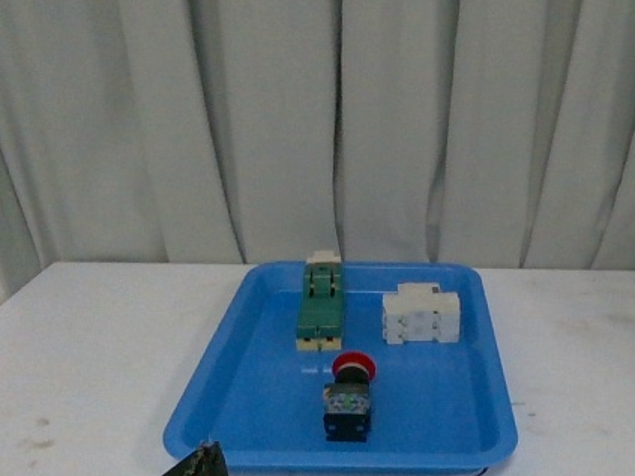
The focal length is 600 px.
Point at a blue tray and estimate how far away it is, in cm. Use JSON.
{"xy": [248, 409], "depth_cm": 51.2}
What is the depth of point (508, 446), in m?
0.447
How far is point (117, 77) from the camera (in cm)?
61.8
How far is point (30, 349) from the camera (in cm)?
58.5
